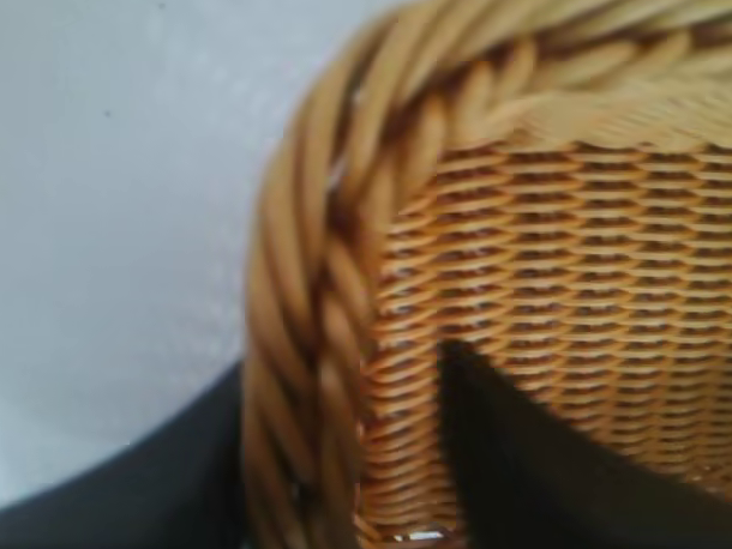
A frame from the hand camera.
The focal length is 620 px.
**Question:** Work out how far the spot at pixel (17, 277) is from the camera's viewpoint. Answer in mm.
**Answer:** 150 millimetres

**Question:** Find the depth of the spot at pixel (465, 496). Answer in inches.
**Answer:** 4.2 inches

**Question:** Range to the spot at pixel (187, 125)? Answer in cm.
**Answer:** 15.0 centimetres

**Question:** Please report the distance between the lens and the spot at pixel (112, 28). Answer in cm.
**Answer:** 13.9 centimetres

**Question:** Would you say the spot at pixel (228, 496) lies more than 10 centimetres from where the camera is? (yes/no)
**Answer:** no

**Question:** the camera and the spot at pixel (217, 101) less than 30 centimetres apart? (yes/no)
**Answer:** yes

